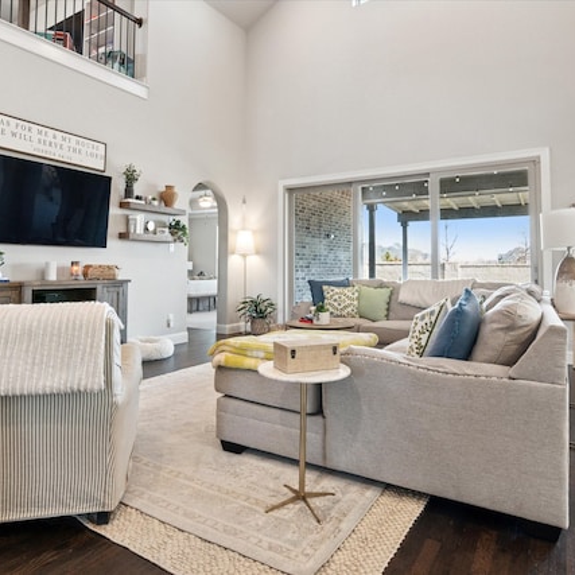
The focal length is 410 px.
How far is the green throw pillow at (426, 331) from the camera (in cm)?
207.2
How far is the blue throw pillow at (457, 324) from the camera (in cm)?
179.4
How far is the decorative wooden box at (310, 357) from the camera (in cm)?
164.0
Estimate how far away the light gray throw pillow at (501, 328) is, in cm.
169.1
